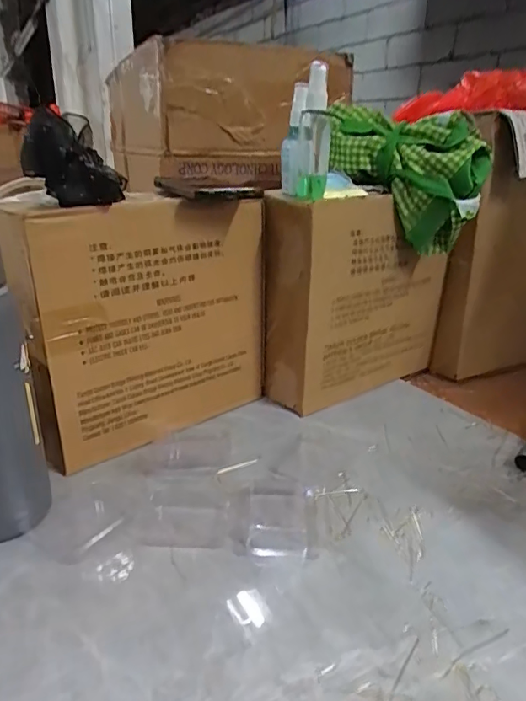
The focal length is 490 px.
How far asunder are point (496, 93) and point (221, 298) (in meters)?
0.49

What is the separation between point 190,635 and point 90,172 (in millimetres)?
381

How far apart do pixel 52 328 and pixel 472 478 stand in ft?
1.51

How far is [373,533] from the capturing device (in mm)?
454

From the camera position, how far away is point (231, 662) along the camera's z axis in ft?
1.10

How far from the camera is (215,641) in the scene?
1.149 ft

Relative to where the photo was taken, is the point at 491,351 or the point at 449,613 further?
the point at 491,351

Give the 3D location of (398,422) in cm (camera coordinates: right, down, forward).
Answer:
(17.7, 9.4, 64.2)

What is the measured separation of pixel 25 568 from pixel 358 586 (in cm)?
27.5

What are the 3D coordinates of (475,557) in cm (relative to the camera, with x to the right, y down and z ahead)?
(18.6, 18.1, 42.9)

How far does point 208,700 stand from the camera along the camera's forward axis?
1.024 ft

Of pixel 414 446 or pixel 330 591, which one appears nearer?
pixel 330 591

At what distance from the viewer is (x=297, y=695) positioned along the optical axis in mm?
314

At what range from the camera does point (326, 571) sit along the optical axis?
0.41m

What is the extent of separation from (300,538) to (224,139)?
2.034 feet

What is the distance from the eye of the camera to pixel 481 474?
1.767ft

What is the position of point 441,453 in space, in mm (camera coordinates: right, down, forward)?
(209, 121, 576)

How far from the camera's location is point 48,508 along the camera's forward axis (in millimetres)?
457

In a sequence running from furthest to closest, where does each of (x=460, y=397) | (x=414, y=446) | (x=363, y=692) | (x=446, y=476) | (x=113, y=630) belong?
(x=460, y=397), (x=414, y=446), (x=446, y=476), (x=113, y=630), (x=363, y=692)

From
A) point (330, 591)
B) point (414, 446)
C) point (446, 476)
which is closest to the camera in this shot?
point (330, 591)

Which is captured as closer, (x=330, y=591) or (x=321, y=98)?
(x=330, y=591)

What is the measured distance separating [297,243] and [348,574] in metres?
0.35

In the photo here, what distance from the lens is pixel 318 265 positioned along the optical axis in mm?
567
